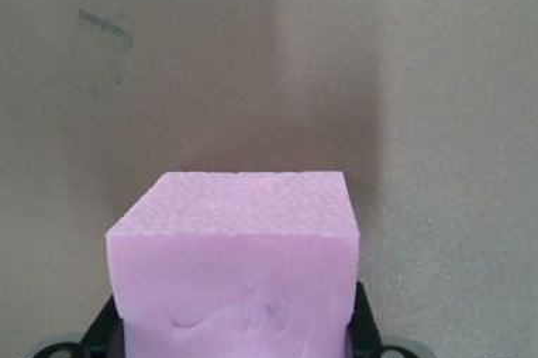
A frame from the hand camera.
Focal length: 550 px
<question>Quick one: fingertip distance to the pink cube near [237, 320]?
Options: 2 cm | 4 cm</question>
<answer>4 cm</answer>
